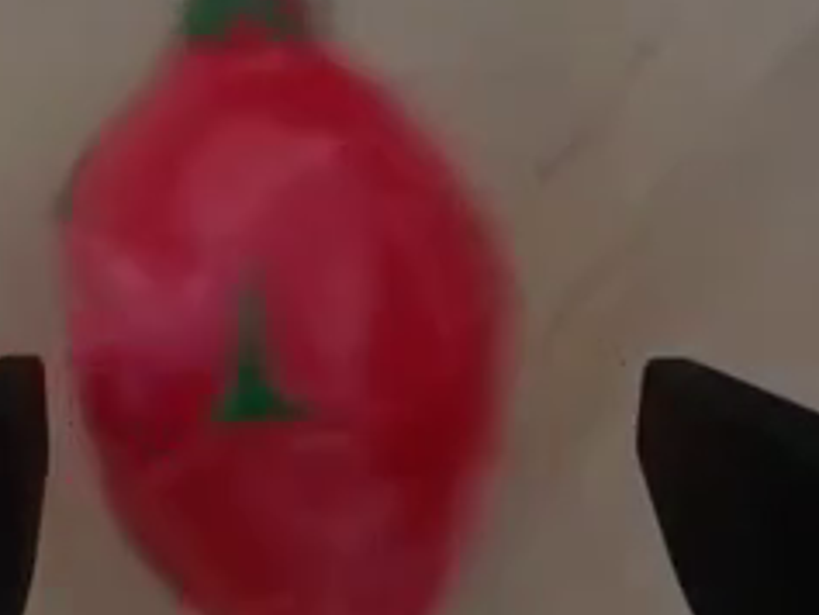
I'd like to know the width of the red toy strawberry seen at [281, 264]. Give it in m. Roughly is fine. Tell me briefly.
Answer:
Maybe 0.05 meters.
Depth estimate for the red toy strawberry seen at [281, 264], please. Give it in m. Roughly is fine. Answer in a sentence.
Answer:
It's roughly 0.11 meters from the lens.
